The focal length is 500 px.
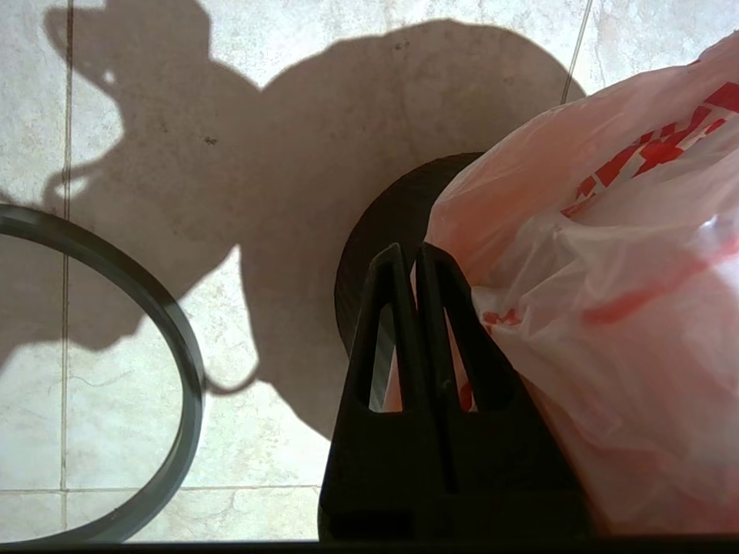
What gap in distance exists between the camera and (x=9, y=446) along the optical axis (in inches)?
13.31

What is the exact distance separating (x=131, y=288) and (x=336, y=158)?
157mm

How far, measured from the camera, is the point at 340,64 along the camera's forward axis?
12.58 inches

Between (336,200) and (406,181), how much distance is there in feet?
0.16

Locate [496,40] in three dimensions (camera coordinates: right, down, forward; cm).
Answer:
(8.6, -16.1, 34.0)

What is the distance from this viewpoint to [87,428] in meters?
0.35

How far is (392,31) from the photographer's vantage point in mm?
321

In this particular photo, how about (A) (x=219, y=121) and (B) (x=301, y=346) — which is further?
(B) (x=301, y=346)

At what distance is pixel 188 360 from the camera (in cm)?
34.5

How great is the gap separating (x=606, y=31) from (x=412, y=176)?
6.81 inches

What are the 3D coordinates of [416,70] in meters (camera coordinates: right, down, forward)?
(0.031, -0.137, 0.332)

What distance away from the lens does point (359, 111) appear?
332 mm

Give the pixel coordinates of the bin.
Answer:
(382,231)

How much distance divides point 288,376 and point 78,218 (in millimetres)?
178

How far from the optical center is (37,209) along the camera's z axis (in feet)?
0.98

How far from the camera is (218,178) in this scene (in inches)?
12.60

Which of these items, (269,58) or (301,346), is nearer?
(269,58)
